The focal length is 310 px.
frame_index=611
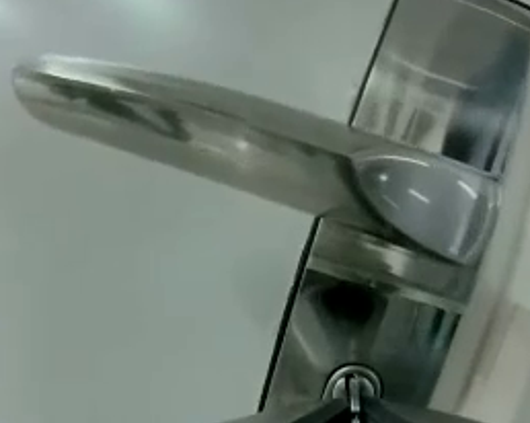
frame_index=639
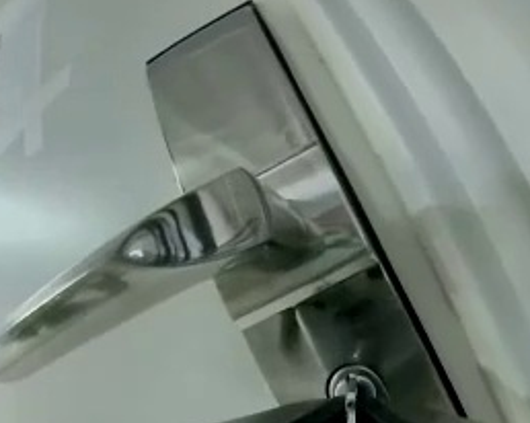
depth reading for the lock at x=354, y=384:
105 mm
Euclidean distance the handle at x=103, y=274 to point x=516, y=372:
129 mm
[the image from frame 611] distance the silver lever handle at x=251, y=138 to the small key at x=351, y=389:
103 mm
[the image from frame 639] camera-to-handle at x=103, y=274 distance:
78 mm
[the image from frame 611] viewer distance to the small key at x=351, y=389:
108 mm
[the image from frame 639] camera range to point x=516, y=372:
71 mm
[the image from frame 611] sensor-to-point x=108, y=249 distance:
155 mm
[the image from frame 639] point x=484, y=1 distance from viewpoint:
83 mm
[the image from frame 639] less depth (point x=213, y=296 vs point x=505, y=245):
Point x=505, y=245
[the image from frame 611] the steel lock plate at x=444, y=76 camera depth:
113 mm
